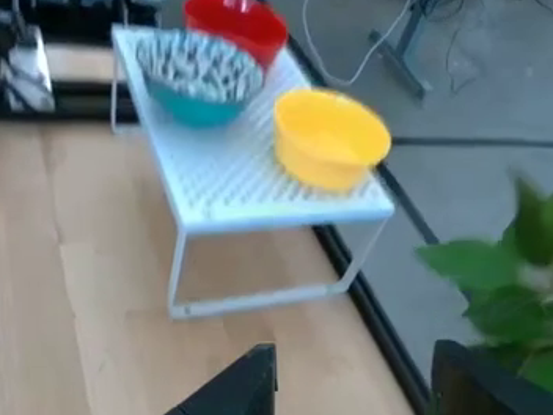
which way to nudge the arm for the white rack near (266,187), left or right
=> Left
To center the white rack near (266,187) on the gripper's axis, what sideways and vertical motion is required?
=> Left 1.7 inches / down 1.4 inches
